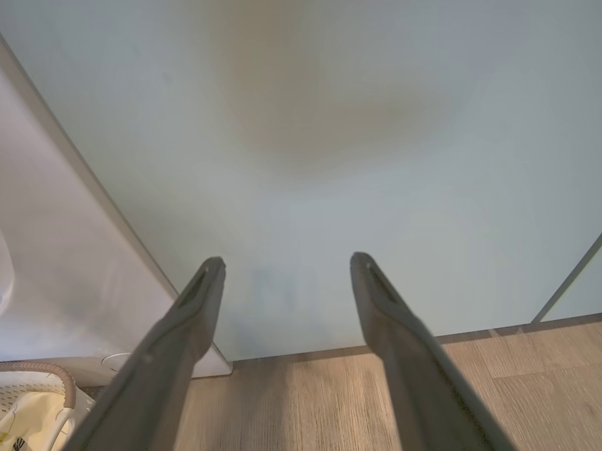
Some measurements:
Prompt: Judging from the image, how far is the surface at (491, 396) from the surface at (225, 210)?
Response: 44.9 centimetres.

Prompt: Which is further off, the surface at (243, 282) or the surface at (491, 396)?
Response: The surface at (491, 396).

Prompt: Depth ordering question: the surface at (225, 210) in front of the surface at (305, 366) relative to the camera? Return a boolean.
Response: True

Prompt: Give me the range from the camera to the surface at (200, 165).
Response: 19.1 centimetres.

